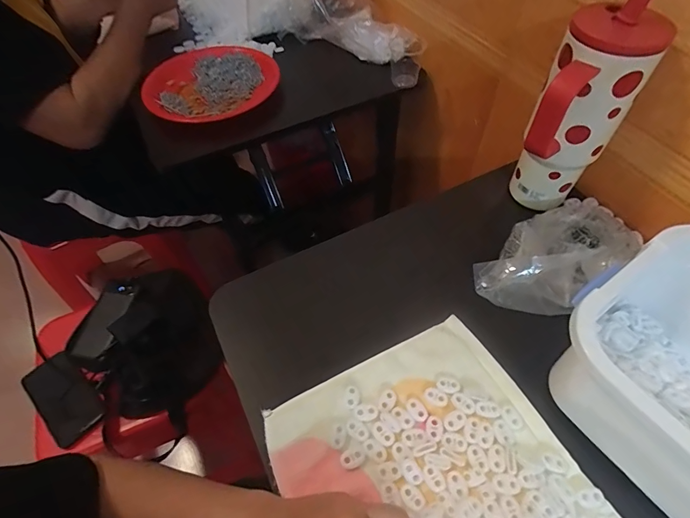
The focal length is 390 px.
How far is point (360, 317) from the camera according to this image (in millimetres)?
559

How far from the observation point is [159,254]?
1040 mm

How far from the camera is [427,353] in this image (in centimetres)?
39.2

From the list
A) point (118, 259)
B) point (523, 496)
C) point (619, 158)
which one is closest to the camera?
point (523, 496)

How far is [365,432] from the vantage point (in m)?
0.35

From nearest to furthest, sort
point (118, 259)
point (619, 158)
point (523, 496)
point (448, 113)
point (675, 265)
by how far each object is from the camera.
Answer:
point (523, 496), point (675, 265), point (619, 158), point (448, 113), point (118, 259)

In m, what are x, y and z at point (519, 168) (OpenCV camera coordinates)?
(0.221, -0.115, 0.494)

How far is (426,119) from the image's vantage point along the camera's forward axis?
830mm

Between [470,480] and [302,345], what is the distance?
28.6cm

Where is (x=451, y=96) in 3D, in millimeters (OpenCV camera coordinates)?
(191, -293, 700)

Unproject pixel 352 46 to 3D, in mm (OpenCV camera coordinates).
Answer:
(15, -426, 781)

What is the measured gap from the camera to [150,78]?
732 millimetres

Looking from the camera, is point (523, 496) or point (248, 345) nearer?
point (523, 496)

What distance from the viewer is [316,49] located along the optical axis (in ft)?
2.65

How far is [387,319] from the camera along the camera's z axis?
56.2cm

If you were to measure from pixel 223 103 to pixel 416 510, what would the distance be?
68.7cm

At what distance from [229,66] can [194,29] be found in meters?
0.26

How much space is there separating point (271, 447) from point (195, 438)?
0.51m

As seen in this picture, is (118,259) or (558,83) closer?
(558,83)

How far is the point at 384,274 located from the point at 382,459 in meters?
0.25

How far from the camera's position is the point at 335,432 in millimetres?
351

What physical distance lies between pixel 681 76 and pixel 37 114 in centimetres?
95.4

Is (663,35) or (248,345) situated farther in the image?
(248,345)
